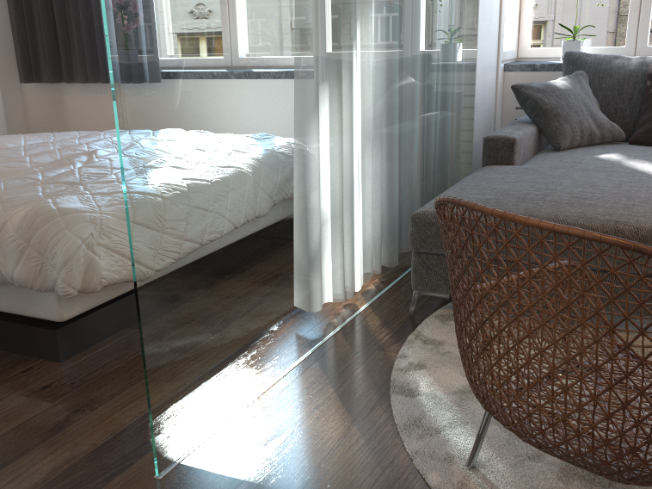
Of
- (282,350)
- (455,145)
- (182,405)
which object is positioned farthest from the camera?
(455,145)

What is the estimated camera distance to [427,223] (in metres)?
2.78

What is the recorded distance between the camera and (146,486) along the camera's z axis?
71.6 inches

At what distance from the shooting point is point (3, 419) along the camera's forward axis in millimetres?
2166

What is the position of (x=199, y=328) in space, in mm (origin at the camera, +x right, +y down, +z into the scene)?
(-330, 218, 1960)

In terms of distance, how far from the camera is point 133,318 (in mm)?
2886

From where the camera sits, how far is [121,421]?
2.14 metres

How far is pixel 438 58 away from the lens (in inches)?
139

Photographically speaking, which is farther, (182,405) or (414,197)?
(414,197)

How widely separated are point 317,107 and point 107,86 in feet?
10.4

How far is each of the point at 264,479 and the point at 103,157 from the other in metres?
1.91

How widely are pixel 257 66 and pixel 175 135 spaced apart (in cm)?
42

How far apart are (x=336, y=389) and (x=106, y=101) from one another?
3.59 metres

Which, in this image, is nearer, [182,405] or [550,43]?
[182,405]

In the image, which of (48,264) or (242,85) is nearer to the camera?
(242,85)

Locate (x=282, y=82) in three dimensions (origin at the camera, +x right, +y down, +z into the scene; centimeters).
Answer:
(-13, -47, 225)

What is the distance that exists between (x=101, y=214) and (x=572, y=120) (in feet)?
7.96

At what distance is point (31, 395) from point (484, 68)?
3.01m

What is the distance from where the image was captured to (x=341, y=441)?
2.01m

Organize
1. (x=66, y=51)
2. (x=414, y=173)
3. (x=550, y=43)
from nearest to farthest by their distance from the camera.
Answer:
1. (x=414, y=173)
2. (x=66, y=51)
3. (x=550, y=43)

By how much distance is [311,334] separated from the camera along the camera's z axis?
8.49 feet

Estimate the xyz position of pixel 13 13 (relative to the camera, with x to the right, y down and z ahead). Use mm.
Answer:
(-2097, -1542, 5189)

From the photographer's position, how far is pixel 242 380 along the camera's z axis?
2.19 m
